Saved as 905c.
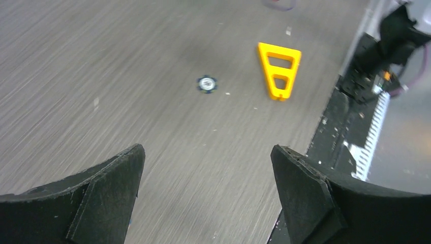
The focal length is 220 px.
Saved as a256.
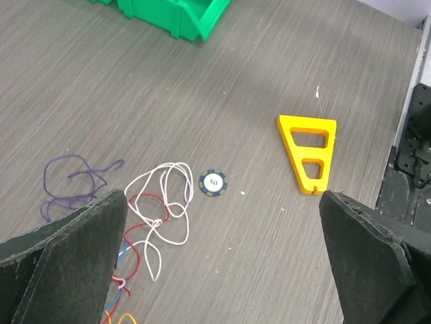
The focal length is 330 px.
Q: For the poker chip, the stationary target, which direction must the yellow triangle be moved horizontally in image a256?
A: left
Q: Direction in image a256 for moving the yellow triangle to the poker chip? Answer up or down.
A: down
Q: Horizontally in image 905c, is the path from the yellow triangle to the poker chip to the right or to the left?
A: left
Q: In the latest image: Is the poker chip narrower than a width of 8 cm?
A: Yes.
